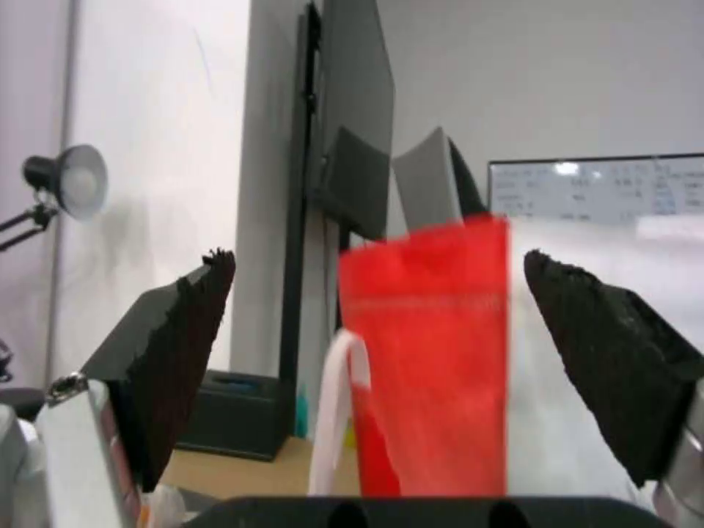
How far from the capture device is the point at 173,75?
0.88 metres

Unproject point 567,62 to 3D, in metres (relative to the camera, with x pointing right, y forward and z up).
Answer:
(1.546, 2.562, 1.099)

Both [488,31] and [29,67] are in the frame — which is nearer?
[29,67]

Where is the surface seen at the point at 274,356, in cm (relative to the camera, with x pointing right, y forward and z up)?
(-22.4, 100.9, -19.4)

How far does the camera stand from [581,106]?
253.2cm

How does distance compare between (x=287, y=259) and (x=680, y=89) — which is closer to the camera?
(x=287, y=259)

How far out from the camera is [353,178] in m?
1.00

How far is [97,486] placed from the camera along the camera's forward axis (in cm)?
5.9

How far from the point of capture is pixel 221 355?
32.60 inches

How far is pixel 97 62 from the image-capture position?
0.95 m

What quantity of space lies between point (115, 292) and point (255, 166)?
1.446ft

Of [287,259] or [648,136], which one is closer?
[287,259]

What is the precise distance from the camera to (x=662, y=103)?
2394mm

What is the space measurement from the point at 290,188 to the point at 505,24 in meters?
2.52

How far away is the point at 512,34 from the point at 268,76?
8.002 ft

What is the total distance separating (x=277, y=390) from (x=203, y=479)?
0.584ft

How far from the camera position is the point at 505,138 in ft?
8.81

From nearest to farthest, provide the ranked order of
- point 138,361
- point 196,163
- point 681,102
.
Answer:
point 138,361, point 196,163, point 681,102

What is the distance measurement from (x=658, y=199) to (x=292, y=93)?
2.70 meters

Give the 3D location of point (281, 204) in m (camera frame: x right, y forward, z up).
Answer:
(-0.203, 1.006, 0.126)

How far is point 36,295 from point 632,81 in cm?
331.1

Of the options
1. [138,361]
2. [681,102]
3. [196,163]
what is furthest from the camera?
[681,102]

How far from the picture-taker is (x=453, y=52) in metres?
2.79
